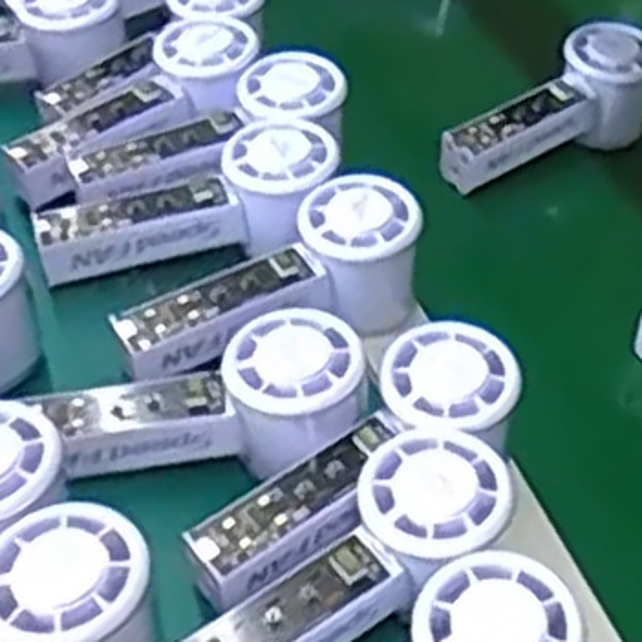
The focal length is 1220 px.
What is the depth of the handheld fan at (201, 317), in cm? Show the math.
Edge pixels: (107, 317), (414, 259)
Actual size ≈ 14.5 cm
Size in the image = √((414 − 107)² + (317 − 259)²) = 312 px
Depth = focal length × actual size / size in the image = 1220 × 14.5 / 312 = 56.7 cm
